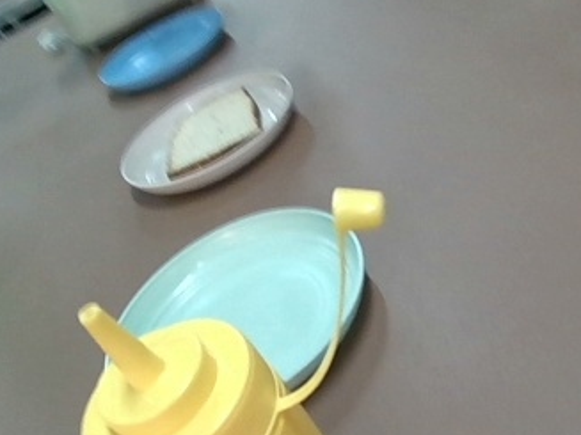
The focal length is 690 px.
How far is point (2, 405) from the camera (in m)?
0.535
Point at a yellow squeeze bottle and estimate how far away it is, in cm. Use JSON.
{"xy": [192, 428], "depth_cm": 19.7}
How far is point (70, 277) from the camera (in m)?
0.643
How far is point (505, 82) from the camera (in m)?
0.601
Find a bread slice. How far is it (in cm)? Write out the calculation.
Location: (228, 119)
Edges: (169, 156), (254, 104)
Span in the image = √((254 − 169)² + (156 − 104)²) = 100 px
Real span ≈ 10.4 cm
Depth = focal length × real span ÷ span in the image = 690 × 10.4 ÷ 100 = 71.8 cm
